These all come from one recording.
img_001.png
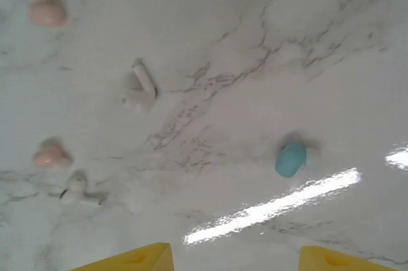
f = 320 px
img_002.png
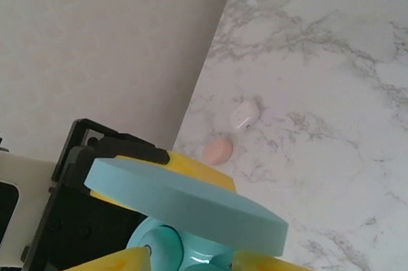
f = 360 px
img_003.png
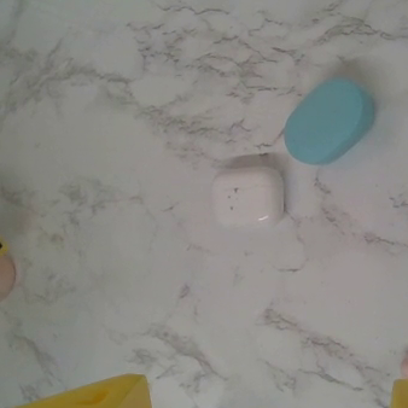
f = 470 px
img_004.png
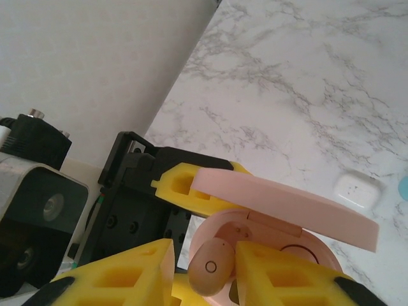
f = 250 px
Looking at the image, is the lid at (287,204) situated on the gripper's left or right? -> Going by the photo, right.
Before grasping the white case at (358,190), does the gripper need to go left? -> No.
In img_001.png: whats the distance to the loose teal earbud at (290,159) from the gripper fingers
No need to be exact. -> It's 10 cm.
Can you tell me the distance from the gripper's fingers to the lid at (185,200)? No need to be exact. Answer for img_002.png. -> Close to 3 cm.
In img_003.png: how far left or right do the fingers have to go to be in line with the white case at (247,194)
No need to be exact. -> Maybe 2 cm left.
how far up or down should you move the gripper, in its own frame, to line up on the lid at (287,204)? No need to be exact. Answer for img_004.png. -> Shift 3 cm up to line up.
